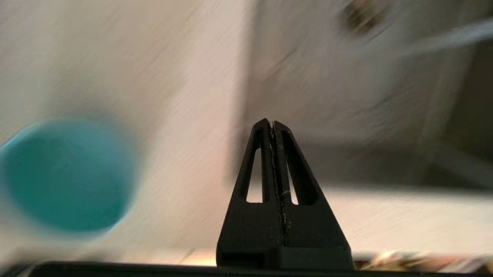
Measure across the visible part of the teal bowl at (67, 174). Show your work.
Actual span ≈ 12.1 cm
Edge pixels: (67, 122), (67, 231)
Span in the image = 231 - 122 = 109 px
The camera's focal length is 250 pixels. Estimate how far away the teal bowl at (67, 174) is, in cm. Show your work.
Distance from the camera = focal length * actual span / span in the image = 250 * 12.1 / 109 = 27.8 cm
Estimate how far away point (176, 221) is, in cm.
30.9
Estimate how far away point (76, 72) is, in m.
0.26
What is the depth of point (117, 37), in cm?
25.9
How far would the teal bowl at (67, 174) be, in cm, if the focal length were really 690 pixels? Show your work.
Distance from the camera = focal length * actual span / span in the image = 690 * 12.1 / 109 = 76.6 cm
